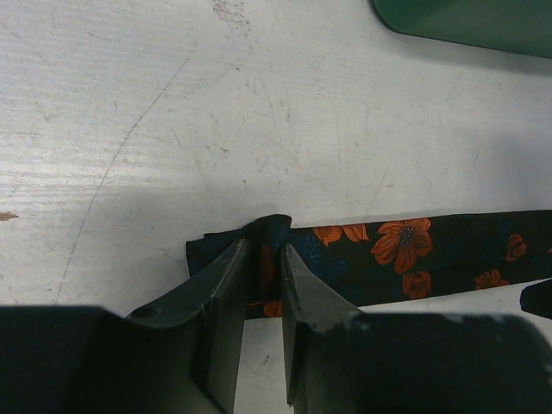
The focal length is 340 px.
finger-to-fabric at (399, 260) gap ... 3.4 in.
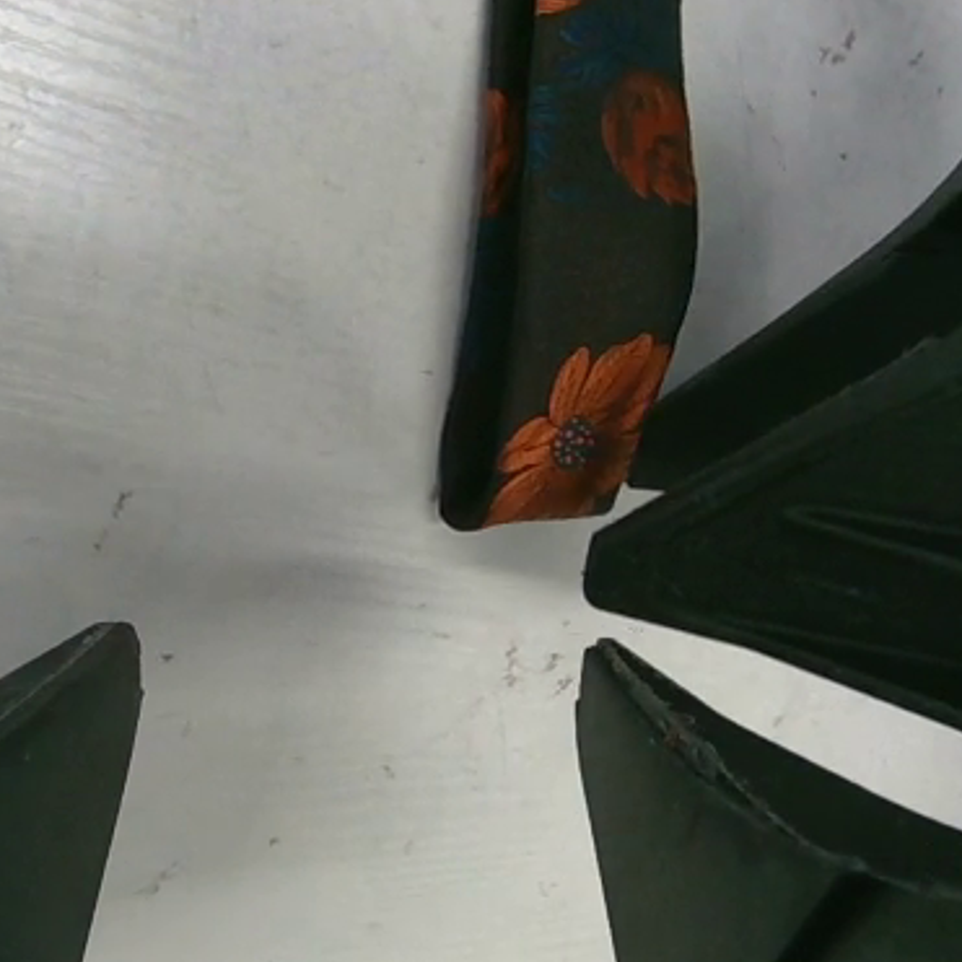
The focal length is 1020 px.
finger-to-fabric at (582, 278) gap ... 2.9 in.
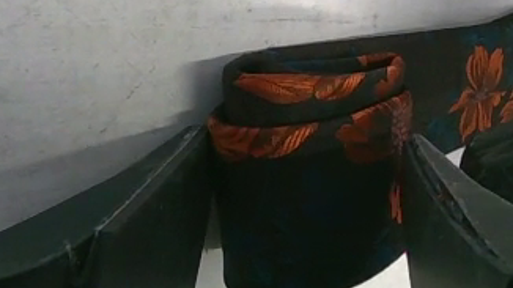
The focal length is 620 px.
finger-to-fabric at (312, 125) gap ... 0.6 in.
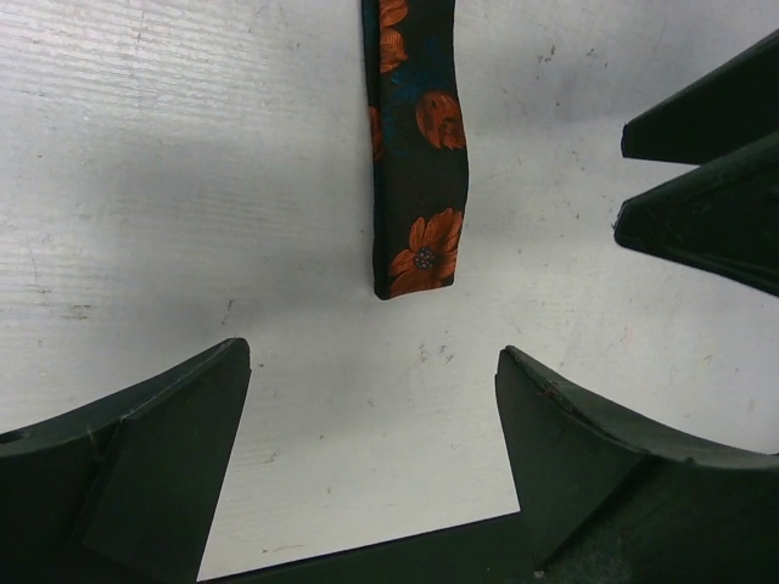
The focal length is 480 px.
finger-to-fabric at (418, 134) gap ... 3.3 in.
